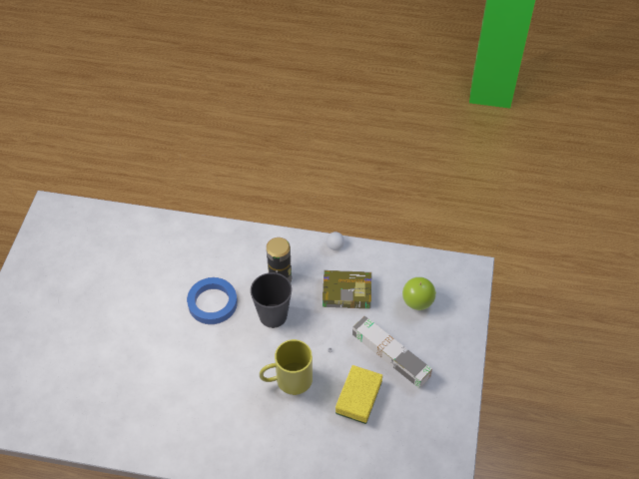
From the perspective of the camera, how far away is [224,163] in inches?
130.05

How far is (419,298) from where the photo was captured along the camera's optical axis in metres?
2.049

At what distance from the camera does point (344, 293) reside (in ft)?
6.853

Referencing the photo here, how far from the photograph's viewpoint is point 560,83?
3529 mm

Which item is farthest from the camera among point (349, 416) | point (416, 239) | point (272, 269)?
point (416, 239)

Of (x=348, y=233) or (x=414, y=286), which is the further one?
(x=348, y=233)

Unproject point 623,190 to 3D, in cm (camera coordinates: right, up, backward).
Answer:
(104.6, 17.0, -322.7)

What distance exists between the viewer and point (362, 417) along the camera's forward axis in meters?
1.917

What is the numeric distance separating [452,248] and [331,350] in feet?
3.764

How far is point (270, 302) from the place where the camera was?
82.67 inches

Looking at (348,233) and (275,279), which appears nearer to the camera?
(275,279)

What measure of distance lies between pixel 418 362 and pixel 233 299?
43.5cm

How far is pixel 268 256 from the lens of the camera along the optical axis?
2.049m

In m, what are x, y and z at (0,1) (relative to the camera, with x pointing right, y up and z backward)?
(-1.297, 0.968, -3.811)

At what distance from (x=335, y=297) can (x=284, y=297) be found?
0.379 ft

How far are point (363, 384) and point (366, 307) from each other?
206mm

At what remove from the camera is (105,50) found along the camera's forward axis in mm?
3641

